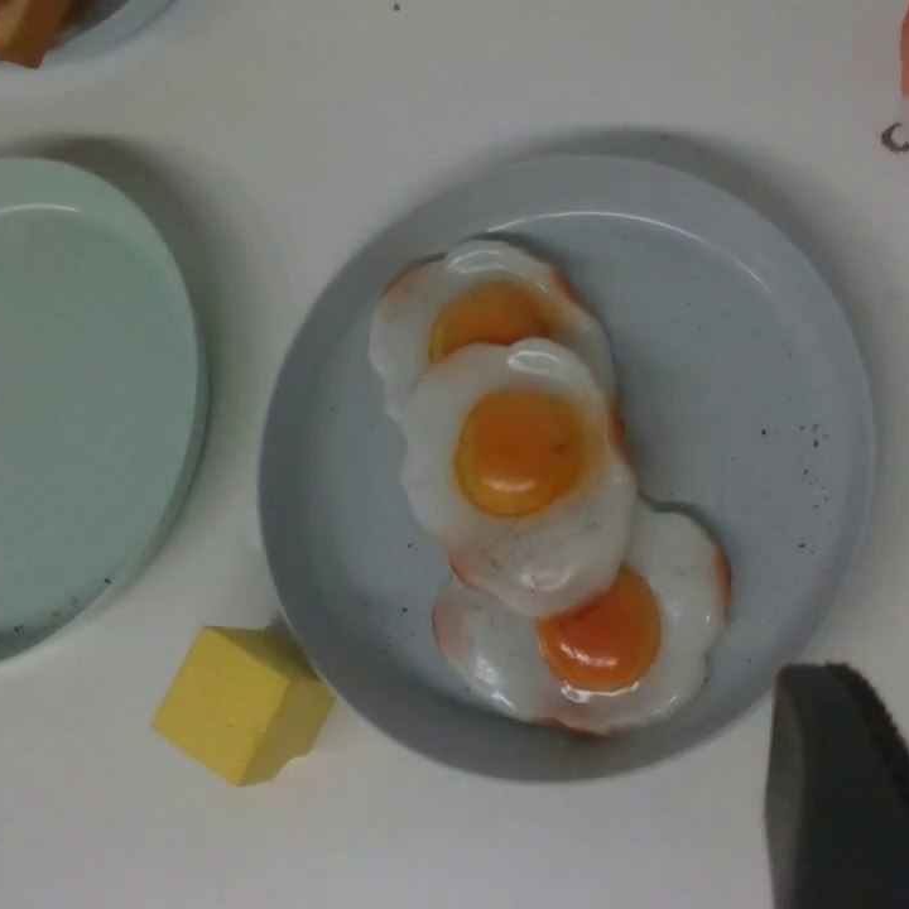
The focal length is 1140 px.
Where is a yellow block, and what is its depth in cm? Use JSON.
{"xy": [241, 701], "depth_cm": 33.4}
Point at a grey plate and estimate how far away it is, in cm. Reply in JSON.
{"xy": [770, 380], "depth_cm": 33.1}
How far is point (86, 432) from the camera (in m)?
0.41
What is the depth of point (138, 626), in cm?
39.0
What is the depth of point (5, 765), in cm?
39.7
